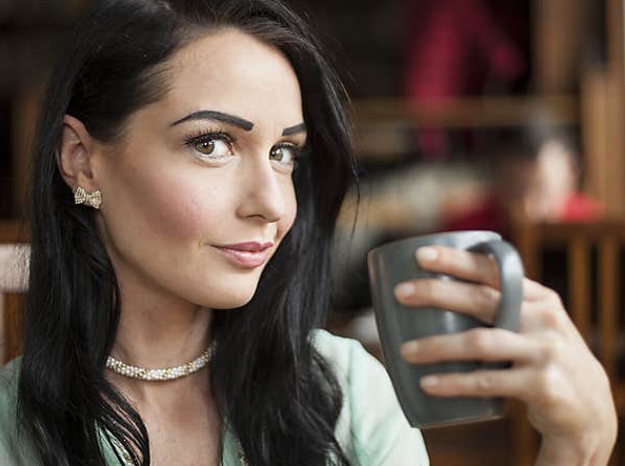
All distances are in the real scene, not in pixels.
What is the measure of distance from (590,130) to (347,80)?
11.7 ft

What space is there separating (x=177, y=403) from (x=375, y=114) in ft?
11.6

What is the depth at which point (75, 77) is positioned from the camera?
814mm

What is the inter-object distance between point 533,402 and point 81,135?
0.41 meters

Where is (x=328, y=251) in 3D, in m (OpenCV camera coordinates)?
(0.01, 0.02, 0.94)

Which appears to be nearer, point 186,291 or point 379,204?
point 186,291

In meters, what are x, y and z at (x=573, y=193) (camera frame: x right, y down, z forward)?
(0.94, -0.14, 3.82)

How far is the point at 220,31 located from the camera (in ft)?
2.59

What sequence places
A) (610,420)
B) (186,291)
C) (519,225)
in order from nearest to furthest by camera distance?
(610,420), (186,291), (519,225)

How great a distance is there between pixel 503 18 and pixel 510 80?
0.44 meters

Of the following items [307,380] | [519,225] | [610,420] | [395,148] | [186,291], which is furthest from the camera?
[395,148]

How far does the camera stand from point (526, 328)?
23.5 inches

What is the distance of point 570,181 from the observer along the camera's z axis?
3.50m

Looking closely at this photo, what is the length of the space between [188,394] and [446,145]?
4182 mm

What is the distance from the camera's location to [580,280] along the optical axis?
6.78 ft

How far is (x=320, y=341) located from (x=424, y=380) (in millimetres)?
376

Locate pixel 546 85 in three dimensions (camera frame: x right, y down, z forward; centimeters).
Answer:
(104, -66, 472)

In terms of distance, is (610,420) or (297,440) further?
(297,440)

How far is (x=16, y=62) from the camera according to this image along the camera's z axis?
593 cm

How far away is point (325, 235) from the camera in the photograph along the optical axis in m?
0.93

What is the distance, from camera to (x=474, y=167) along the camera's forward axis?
195 inches

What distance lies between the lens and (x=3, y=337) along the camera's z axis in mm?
1029

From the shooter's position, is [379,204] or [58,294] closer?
[58,294]
